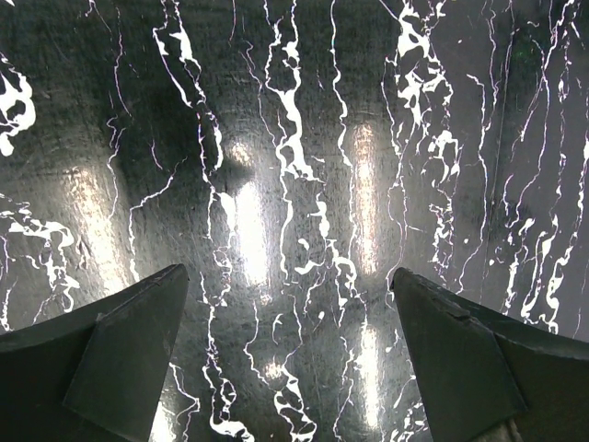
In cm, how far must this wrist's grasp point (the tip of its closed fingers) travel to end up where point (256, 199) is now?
10.7

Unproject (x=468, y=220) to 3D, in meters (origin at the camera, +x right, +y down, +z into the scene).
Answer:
(0.159, -0.004, 0.328)

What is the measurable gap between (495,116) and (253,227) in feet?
0.744

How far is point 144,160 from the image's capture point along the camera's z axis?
0.699ft

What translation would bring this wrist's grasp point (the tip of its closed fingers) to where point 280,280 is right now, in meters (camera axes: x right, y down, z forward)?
(-0.010, 0.023, 0.124)

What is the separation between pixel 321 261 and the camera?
282 millimetres

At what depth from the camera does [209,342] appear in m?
0.266

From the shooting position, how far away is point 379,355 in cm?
33.8

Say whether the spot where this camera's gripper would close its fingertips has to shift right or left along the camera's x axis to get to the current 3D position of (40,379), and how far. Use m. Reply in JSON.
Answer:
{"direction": "left", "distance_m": 0.044}

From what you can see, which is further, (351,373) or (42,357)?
(351,373)

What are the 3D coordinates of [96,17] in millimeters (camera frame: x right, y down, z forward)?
(-104, -107, 184)

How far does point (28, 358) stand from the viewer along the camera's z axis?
0.199ft

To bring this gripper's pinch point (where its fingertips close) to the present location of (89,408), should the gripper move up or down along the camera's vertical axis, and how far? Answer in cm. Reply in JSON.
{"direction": "down", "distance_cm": 2.2}

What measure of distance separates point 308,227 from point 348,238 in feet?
0.121

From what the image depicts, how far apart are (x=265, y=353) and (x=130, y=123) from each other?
19.5 centimetres

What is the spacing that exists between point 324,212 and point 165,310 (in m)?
0.165

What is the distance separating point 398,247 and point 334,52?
16.2 centimetres

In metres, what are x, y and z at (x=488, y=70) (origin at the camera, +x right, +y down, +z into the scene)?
(0.155, -0.124, 0.286)

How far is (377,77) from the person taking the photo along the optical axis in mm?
253

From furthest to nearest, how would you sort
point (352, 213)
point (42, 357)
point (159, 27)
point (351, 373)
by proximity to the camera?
1. point (351, 373)
2. point (352, 213)
3. point (159, 27)
4. point (42, 357)

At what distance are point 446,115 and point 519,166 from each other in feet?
0.346

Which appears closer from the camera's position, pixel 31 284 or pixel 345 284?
pixel 31 284

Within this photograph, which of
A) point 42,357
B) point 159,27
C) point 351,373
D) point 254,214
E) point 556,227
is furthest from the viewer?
point 556,227

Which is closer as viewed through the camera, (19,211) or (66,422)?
(66,422)

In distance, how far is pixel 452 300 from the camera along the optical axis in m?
0.103

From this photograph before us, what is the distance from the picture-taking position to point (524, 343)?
0.231 feet

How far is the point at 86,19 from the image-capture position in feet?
0.600
